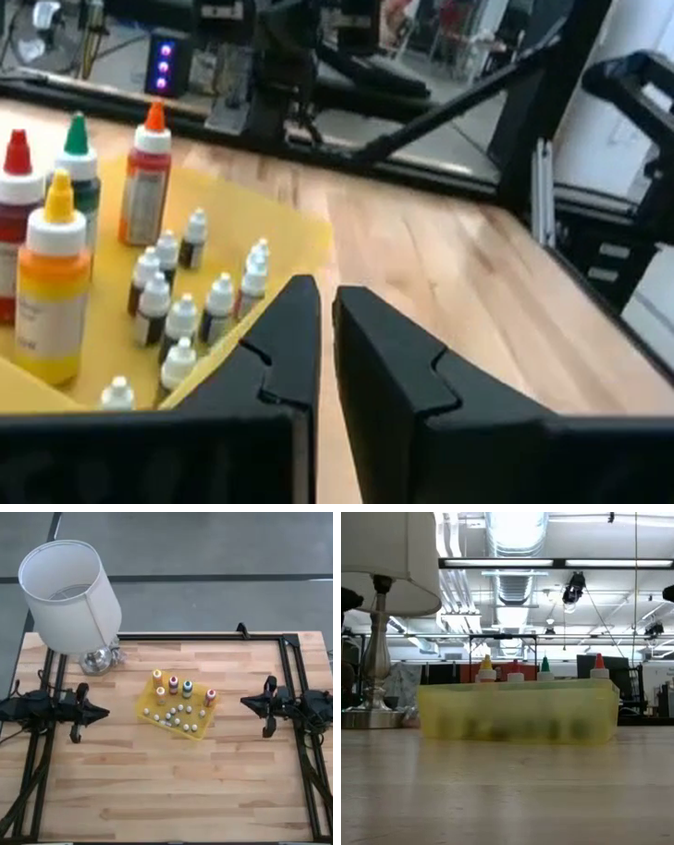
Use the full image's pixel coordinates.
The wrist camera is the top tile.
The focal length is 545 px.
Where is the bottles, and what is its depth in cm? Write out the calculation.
Location: (52, 278)
Edge pixels: (16, 277), (88, 281)
Size in the image = sqrt((88 - 16)^2 + (281 - 277)^2) = 72 px
Real size ≈ 3.6 cm
Distance = focal length * real size / size in the image = 545 * 3.6 / 72 = 27.2 cm
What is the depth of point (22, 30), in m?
3.320
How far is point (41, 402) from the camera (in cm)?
22.6
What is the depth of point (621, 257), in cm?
81.7
